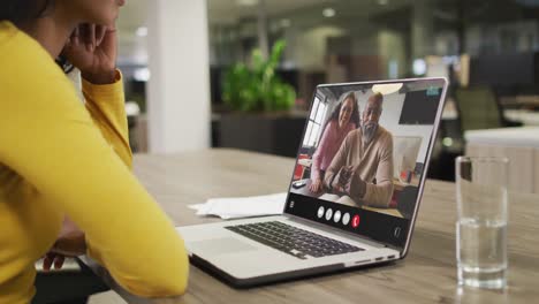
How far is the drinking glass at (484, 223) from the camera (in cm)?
69.2
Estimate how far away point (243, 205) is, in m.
1.188
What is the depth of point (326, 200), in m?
0.875
